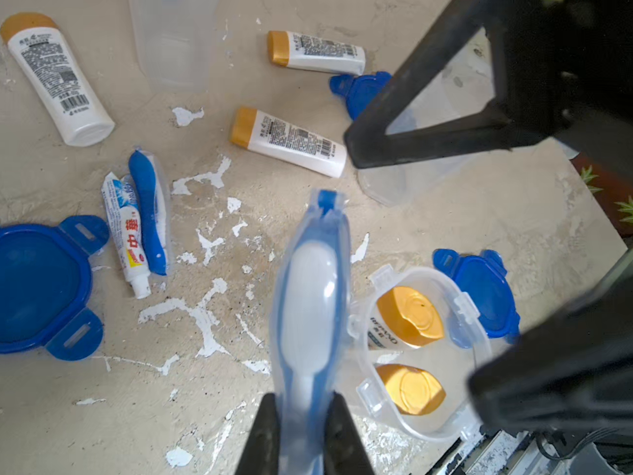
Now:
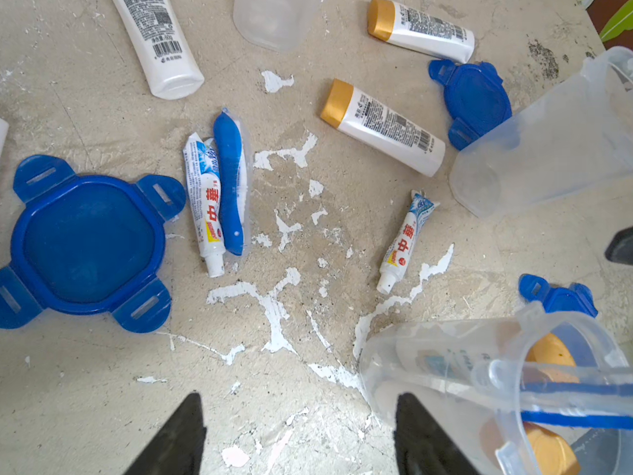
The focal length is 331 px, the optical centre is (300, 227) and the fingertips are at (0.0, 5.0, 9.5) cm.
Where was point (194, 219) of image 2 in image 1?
[116, 249]
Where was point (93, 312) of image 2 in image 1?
[26, 348]
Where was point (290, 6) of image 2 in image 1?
[191, 48]
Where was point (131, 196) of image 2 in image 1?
[54, 238]
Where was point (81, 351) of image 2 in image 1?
[18, 386]
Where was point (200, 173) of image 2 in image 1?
[119, 207]
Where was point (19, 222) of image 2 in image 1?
out of view
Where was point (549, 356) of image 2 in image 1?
[412, 307]
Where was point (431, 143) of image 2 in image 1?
[332, 149]
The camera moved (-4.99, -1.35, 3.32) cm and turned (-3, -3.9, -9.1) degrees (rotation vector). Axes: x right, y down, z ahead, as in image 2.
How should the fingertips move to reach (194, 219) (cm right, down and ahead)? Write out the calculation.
In image 1: (116, 249)
Lens distortion: small
Without the rotation = (116, 249) rotated by (3, 3.9, 9.1) degrees = (145, 205)
Parallax in x = 145 - 194 = -49 px
Pixels from centre = 145 - 300 = -155 px
Depth = (focal length · move right - pixels from centre · move ahead) / parallax = (331 · (-4.99) - (-155) · 3.32) / (-49) = (-1651.69 - (-514.6)) / (-49) = -1137.09 / (-49) = 23.2 cm
Right of the camera = (x - centre x) · depth / focal length = (194 - 300) · 23.2 / 331 = -7.4 cm
Down from the camera = (y - centre y) · depth / focal length = (219 - 227) · 23.2 / 331 = -0.6 cm
From the fingertips = (right, down, depth) - fingertips = (-7.4, -0.6, 23.2) - (0.0, 5.0, 9.5) = (-7.4, -5.6, 13.7) cm
Between the fingers? no
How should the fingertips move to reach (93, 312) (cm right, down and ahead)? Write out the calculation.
In image 1: (26, 348)
Lens distortion: small
Without the rotation = (26, 348) rotated by (3, 3.9, 9.1) degrees = (52, 283)
Parallax in x = 52 - 93 = -41 px
Pixels from centre = 52 - 300 = -248 px
Depth = (focal length · move right - pixels from centre · move ahead) / parallax = (331 · (-4.99) - (-248) · 3.32) / (-41) = (-1651.69 - (-823.36)) / (-41) = -828.33 / (-41) = 20.2 cm
Right of the camera ≈ -12.7 cm
Down from the camera ≈ 4.9 cm
From the fingertips = (right, down, depth) - fingertips = (-12.7, 4.9, 20.2) - (0.0, 5.0, 9.5) = (-12.7, -0.1, 10.7) cm
Between the fingers? no
